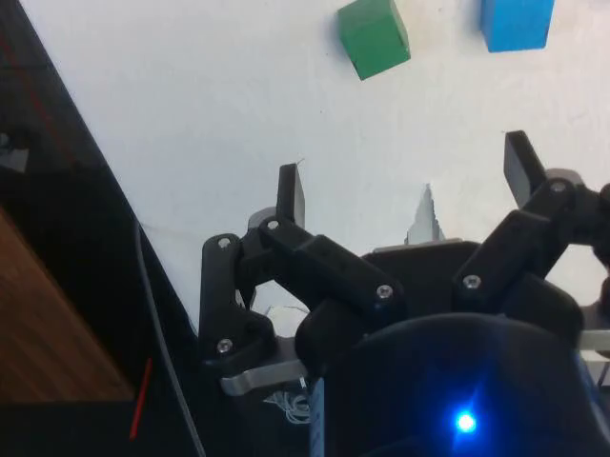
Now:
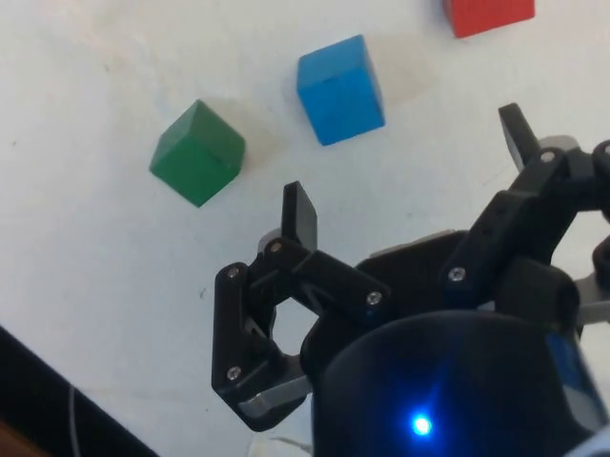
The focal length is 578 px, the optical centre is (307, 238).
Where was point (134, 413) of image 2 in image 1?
[178, 258]
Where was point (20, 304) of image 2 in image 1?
[129, 131]
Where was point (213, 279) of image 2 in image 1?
[313, 150]
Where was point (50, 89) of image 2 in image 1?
out of view
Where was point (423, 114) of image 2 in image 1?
[554, 51]
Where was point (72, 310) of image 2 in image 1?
[174, 149]
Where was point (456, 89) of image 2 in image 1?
[587, 38]
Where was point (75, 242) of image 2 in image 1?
[212, 85]
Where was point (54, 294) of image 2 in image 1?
[166, 129]
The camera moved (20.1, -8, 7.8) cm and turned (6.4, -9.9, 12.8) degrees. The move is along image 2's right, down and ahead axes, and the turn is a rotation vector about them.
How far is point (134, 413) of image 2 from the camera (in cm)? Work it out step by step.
In image 1: (178, 258)
Lens distortion: small
Without the rotation = (178, 258) rotated by (-6.4, 9.9, -12.8) degrees = (293, 339)
Parallax in x = 293 - 134 = 159 px
Pixels from centre = 293 - 307 = -14 px
Depth = (focal length × move right - pixels from centre × move ahead) / parallax = (578 × 20.1 - (-14) × 7.8) / 159 = (11617.8 - (-109.2)) / 159 = 11727 / 159 = 73.8 cm
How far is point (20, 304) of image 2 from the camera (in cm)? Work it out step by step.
In image 1: (129, 131)
Lens distortion: small
Without the rotation = (129, 131) rotated by (-6.4, 9.9, -12.8) degrees = (223, 228)
Parallax in x = 223 - 20 = 203 px
Pixels from centre = 223 - 307 = -84 px
Depth = (focal length × move right - pixels from centre × move ahead) / parallax = (578 × 20.1 - (-84) × 7.8) / 203 = (11617.8 - (-655.2)) / 203 = 12273 / 203 = 60.5 cm
